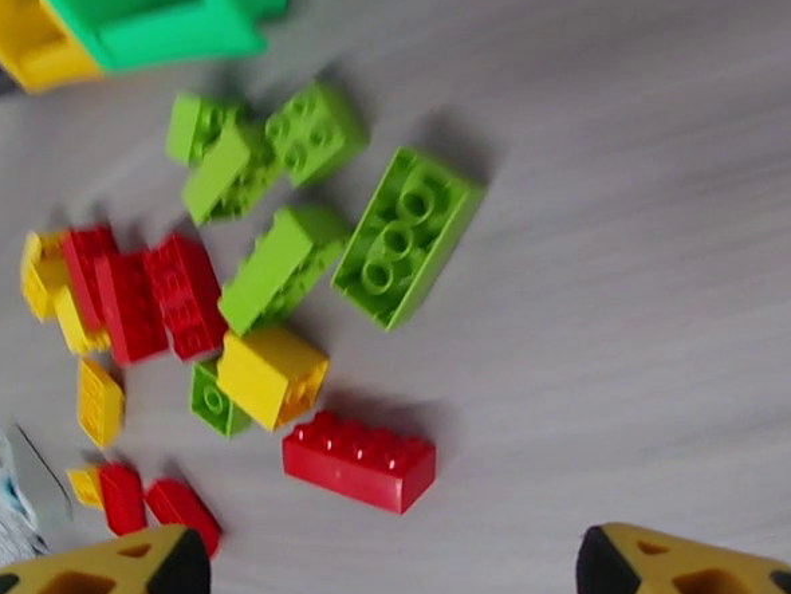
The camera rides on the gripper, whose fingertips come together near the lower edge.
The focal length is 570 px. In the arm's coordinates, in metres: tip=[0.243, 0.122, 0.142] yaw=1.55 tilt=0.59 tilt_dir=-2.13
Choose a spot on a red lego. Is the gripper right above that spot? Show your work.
Red lego: at (370, 465)
Going straight down, the gripper lands at: (583, 351)
Error right in the picture: about -0.077 m
Error up in the picture: about -0.053 m
Picture right, in the arm's axes = (cos(yaw), sin(yaw)) = (cos(1.55), sin(1.55)) = (0.021, 1.000)
Picture up, in the arm's axes = (-sin(yaw), cos(yaw)) = (-1.000, 0.021)
Move = error right * picture right + error up * picture up = -0.077 * (0.021, 1.000) + (-0.053) * (-1.000, 0.021) = (0.051, -0.078) m
Target = tip + move = (0.243, 0.122) + (0.051, -0.078) = (0.294, 0.044) m
Distance to move = sqrt(0.051^2 + (-0.078)^2) = 0.093 m
Lined up (within 0.02 m)? 0.093 >= 0.02, so no
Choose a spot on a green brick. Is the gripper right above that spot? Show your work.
Green brick: at (422, 205)
Going straight down, the gripper lands at: (583, 351)
Error right in the picture: about -0.058 m
Error up in the picture: about 0.053 m
Picture right, in the arm's axes = (cos(yaw), sin(yaw)) = (cos(1.55), sin(1.55)) = (0.021, 1.000)
Picture up, in the arm's axes = (-sin(yaw), cos(yaw)) = (-1.000, 0.021)
Move = error right * picture right + error up * picture up = -0.058 * (0.021, 1.000) + 0.053 * (-1.000, 0.021) = (-0.054, -0.057) m
Target = tip + move = (0.243, 0.122) + (-0.054, -0.057) = (0.189, 0.065) m
Distance to move = sqrt((-0.054)^2 + (-0.057)^2) = 0.079 m
Lined up (within 0.02 m)? 0.079 >= 0.02, so no
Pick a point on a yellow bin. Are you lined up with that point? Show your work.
Yellow bin: at (20, 30)
Going straight down, the gripper lands at: (583, 351)
Error right in the picture: about -0.362 m
Error up in the picture: about 0.189 m
Picture right, in the arm's axes = (cos(yaw), sin(yaw)) = (cos(1.55), sin(1.55)) = (0.021, 1.000)
Picture up, in the arm's axes = (-sin(yaw), cos(yaw)) = (-1.000, 0.021)
Move = error right * picture right + error up * picture up = -0.362 * (0.021, 1.000) + 0.189 * (-1.000, 0.021) = (-0.197, -0.358) m
Target = tip + move = (0.243, 0.122) + (-0.197, -0.358) = (0.046, -0.236) m
Distance to move = sqrt((-0.197)^2 + (-0.358)^2) = 0.409 m
Lined up (within 0.02 m)? 0.409 >= 0.02, so no
